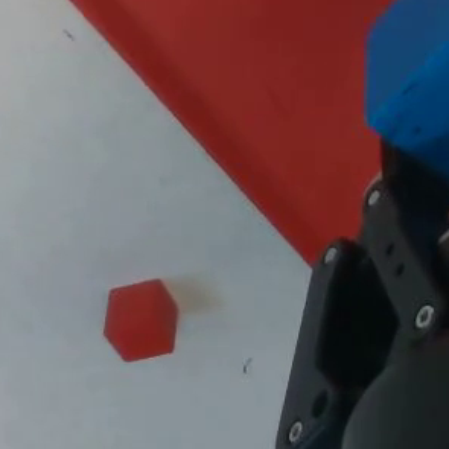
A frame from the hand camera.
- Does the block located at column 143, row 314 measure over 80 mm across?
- No
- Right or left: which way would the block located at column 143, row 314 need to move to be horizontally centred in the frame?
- Right
